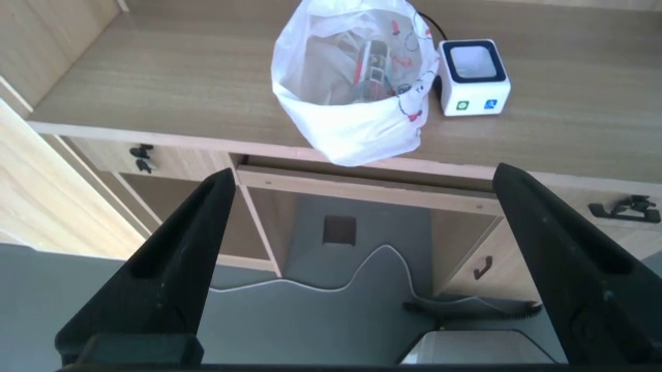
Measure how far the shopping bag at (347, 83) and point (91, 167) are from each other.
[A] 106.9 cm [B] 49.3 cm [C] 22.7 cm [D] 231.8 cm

B

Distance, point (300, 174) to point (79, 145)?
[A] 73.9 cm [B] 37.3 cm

B

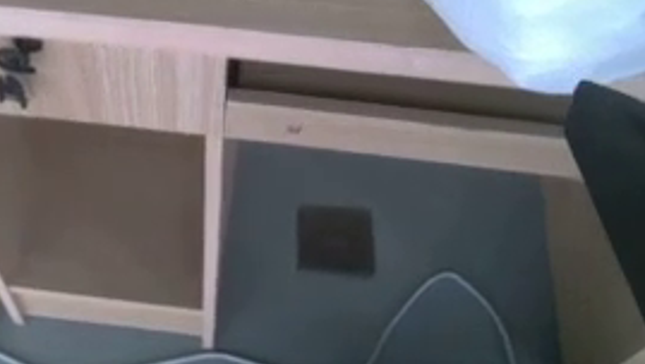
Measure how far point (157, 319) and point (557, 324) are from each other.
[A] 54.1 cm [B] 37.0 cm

A

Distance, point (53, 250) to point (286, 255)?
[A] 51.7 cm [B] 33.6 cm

B

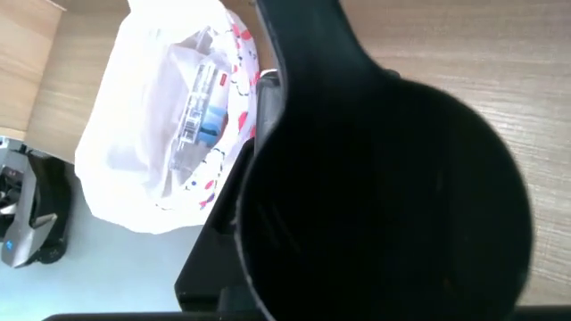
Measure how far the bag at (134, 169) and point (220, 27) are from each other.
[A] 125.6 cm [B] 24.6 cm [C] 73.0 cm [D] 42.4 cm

B

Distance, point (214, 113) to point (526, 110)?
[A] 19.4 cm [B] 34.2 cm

B

